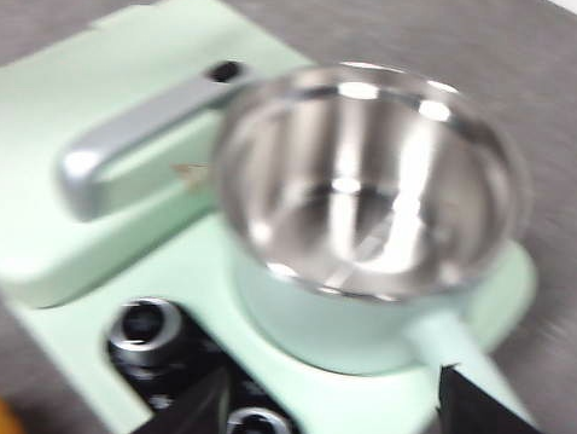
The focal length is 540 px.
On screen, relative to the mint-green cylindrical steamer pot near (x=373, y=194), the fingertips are lower.
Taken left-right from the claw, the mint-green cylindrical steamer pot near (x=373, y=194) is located 1.0 inches right.
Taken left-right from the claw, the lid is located 8.0 inches left.
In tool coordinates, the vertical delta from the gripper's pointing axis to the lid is 1.1 inches up.
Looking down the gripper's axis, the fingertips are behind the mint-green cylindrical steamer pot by 8.7 inches.
